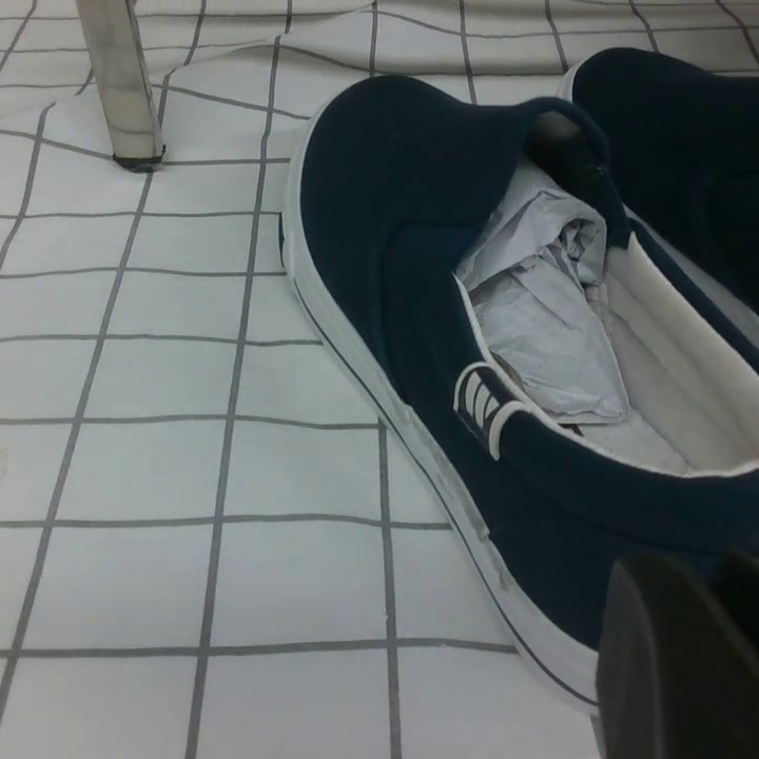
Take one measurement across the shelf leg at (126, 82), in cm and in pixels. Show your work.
Physical size ≈ 2.1 cm
Opposite edges: (97, 90), (148, 78)
Apparent size = √((148 − 97)² + (90 − 78)²) = 52 px
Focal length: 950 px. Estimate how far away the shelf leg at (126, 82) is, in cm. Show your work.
Depth = focal length × physical size / apparent size = 950 × 2.1 / 52 = 38.4 cm
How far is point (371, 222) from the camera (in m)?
0.29
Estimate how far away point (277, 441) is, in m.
0.29
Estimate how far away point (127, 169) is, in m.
0.40
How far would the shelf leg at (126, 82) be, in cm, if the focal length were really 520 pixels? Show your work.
Depth = focal length × physical size / apparent size = 520 × 2.1 / 52 = 21.0 cm
